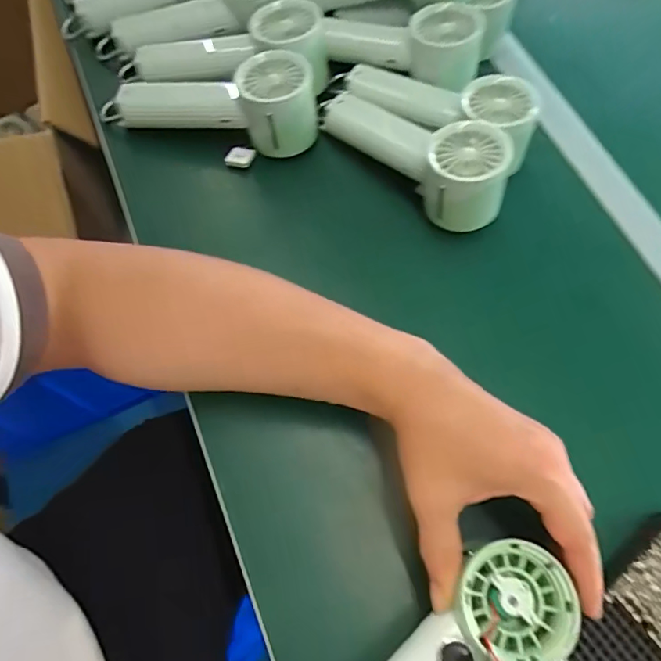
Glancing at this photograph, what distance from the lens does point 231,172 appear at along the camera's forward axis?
0.45 m

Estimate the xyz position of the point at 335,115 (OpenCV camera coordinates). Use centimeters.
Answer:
(0.5, -18.9, 42.9)

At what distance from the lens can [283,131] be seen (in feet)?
1.38

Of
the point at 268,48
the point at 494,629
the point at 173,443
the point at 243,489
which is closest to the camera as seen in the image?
the point at 494,629

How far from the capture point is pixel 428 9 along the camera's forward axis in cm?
43.1

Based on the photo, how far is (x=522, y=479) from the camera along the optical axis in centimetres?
25.1

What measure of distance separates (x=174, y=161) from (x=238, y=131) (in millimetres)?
73

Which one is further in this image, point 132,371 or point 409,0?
point 409,0

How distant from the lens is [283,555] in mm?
348

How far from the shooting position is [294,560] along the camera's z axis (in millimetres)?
347

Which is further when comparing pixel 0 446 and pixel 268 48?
pixel 0 446

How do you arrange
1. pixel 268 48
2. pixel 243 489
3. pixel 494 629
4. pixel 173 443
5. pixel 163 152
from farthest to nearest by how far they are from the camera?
pixel 173 443
pixel 163 152
pixel 268 48
pixel 243 489
pixel 494 629

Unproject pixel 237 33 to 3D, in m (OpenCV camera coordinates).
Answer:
(-0.084, -0.269, 0.441)

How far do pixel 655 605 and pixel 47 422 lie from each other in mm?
522

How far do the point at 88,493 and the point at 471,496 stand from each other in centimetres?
40.6

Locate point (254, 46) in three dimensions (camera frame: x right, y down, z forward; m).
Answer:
(-0.065, -0.245, 0.421)

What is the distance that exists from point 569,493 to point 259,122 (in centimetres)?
35.5

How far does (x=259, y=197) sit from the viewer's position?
47.7 cm

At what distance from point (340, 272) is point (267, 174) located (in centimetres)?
16.0

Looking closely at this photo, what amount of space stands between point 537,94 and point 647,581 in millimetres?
365

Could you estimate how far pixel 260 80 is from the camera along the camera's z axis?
402 millimetres

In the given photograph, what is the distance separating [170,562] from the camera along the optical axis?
1.693 ft

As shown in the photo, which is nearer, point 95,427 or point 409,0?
point 409,0
